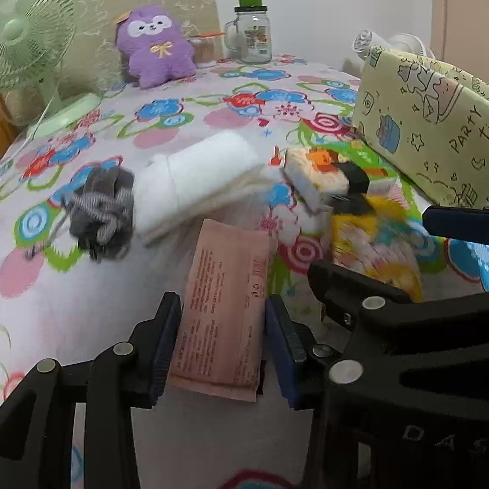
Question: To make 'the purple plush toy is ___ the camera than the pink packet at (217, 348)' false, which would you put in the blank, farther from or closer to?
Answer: closer to

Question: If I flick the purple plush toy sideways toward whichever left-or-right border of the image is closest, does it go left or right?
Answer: left

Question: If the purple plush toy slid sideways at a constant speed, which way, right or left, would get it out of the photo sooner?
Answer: left

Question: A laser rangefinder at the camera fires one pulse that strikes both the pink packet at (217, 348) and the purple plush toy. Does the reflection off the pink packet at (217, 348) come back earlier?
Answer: yes

